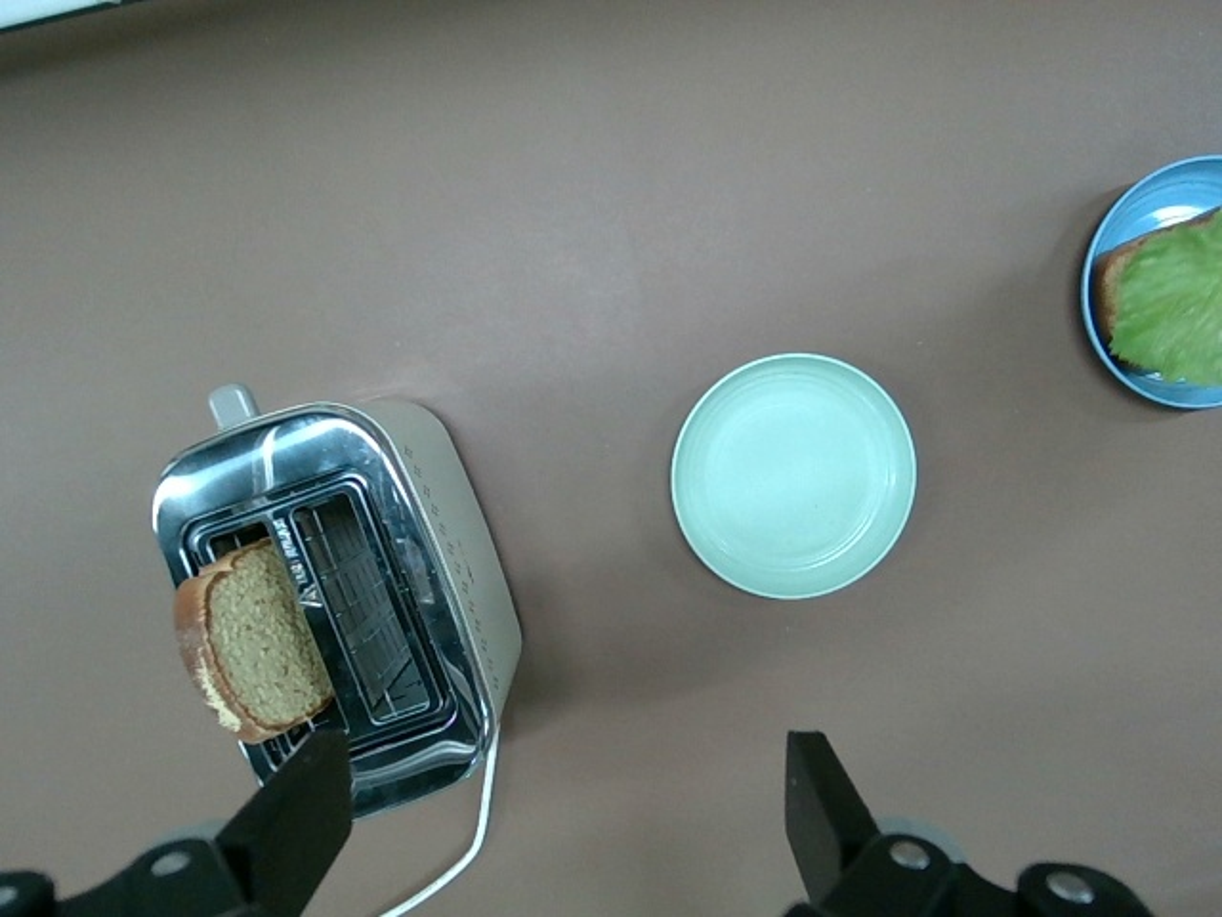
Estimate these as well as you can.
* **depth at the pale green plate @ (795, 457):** 60.9 centimeters.
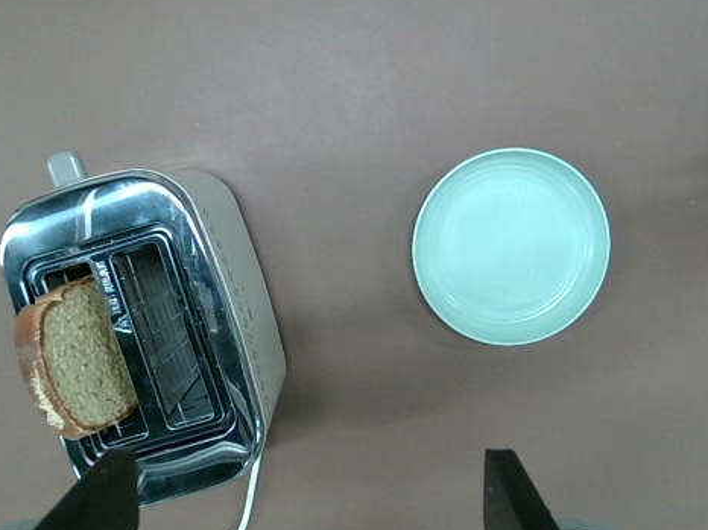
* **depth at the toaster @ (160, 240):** 42.2 centimeters.
